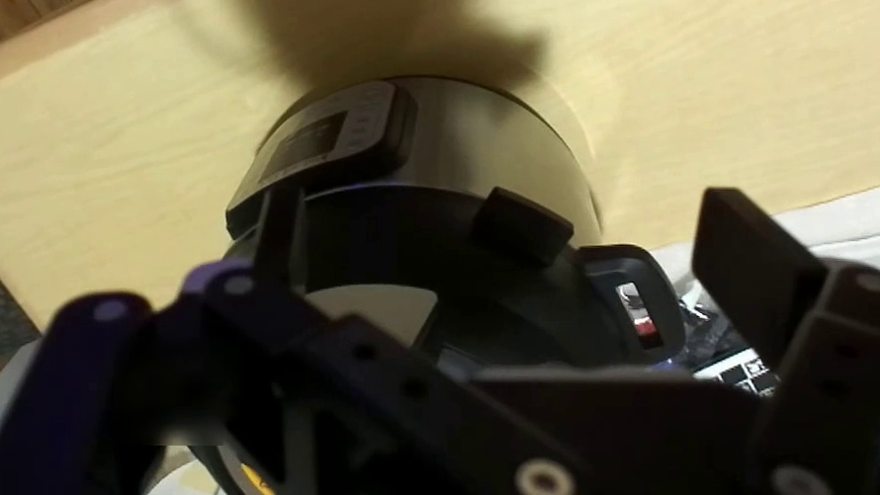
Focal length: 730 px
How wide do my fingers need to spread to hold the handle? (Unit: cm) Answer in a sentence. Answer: I'd estimate 3.6 centimeters.
